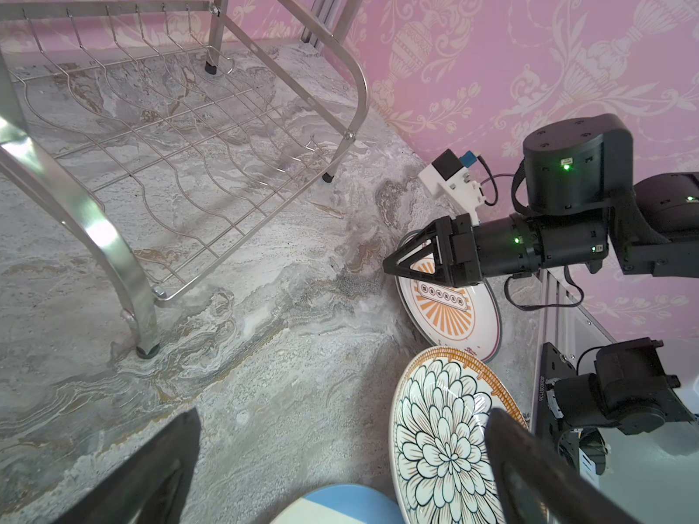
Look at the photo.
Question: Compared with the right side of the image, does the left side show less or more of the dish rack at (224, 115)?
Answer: more

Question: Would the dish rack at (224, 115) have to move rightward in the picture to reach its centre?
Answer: yes

